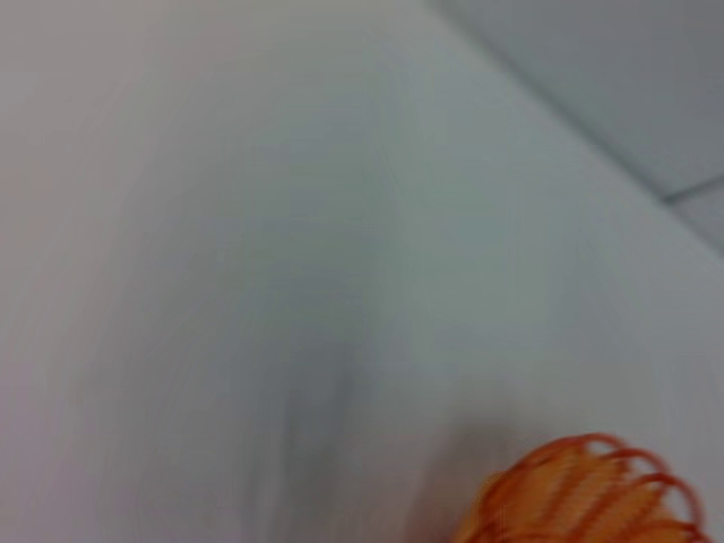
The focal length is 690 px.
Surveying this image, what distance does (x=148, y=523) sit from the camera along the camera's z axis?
0.18 meters

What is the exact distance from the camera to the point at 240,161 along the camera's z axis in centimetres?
23.8

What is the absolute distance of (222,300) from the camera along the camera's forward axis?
0.710 ft

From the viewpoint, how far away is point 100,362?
186 mm

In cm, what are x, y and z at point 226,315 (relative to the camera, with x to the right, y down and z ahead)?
(-4.0, 1.3, 21.6)

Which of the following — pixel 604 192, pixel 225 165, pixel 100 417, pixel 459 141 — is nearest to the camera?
pixel 100 417

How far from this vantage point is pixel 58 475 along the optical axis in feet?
0.56

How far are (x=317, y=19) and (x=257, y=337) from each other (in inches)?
5.72

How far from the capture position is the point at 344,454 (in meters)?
0.23

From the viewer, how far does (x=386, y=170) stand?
294 mm

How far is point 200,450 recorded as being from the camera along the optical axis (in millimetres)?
198

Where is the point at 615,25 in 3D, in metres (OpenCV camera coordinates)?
(0.136, -0.130, 0.361)

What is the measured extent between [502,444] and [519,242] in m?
0.11

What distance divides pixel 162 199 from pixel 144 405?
0.206 feet

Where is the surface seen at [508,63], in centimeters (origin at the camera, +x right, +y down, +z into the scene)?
(8.8, -12.0, 39.6)

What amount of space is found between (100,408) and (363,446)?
0.09 meters

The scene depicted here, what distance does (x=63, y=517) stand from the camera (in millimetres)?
169

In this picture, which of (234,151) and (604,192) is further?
(604,192)

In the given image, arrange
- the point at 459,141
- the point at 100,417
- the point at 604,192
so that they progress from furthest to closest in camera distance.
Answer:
1. the point at 604,192
2. the point at 459,141
3. the point at 100,417

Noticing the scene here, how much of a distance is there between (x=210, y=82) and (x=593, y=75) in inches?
9.76

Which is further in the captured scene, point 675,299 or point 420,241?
point 675,299

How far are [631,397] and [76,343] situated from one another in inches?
12.34

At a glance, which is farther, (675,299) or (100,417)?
(675,299)
